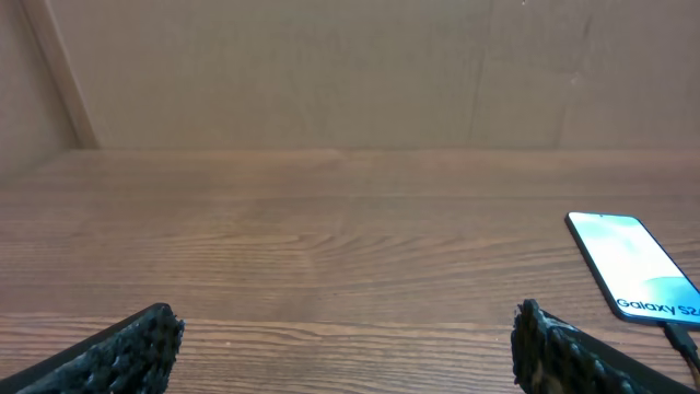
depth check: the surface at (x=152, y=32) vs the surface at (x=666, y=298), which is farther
The surface at (x=152, y=32)
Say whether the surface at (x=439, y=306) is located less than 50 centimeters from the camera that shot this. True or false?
True
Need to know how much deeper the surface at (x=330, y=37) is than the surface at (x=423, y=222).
Approximately 10.8 centimeters
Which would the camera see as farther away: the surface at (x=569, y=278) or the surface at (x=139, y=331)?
The surface at (x=569, y=278)
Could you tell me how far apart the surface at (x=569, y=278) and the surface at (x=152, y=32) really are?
Approximately 64.9 centimeters
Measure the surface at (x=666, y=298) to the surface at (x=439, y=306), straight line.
Approximately 19.5 centimeters
